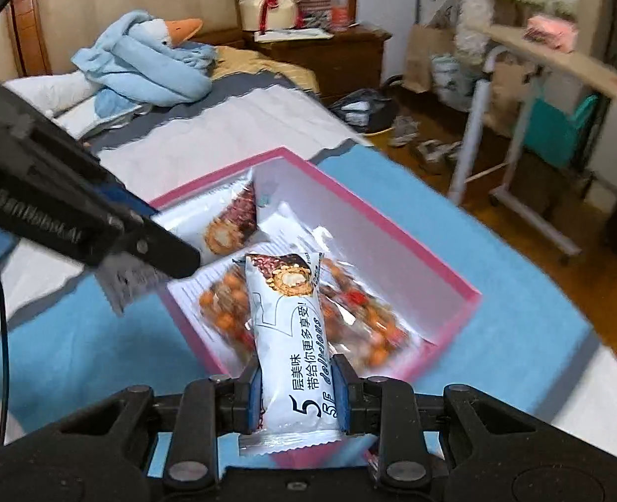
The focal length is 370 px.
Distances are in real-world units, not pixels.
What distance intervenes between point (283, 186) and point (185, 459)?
0.40 m

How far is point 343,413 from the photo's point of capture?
4.25 inches

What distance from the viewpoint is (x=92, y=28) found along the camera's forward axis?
75.6cm

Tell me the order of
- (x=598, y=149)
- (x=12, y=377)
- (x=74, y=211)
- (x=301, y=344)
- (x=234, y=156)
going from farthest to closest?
(x=598, y=149)
(x=234, y=156)
(x=12, y=377)
(x=301, y=344)
(x=74, y=211)

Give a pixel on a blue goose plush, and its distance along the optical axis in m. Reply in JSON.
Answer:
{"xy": [146, 61], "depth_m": 0.675}

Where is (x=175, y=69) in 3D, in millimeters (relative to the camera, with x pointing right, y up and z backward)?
(-283, 401, -708)

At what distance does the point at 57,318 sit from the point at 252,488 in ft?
1.43

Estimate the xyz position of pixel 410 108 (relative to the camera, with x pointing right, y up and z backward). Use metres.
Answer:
(0.454, 0.642, -1.538)

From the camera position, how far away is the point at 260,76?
2.810 ft

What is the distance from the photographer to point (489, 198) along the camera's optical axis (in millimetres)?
1164

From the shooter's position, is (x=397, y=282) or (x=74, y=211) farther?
(x=397, y=282)

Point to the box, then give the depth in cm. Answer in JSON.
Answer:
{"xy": [405, 255], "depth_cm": 32.9}

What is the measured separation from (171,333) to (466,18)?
47.27 inches

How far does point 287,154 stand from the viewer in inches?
16.28

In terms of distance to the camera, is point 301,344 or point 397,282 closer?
point 301,344

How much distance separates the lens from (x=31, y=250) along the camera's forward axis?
46.1 centimetres

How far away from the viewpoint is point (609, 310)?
0.85 meters

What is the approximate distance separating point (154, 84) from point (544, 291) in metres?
0.81

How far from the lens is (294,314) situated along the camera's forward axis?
141 millimetres

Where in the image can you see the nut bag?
(226, 310)
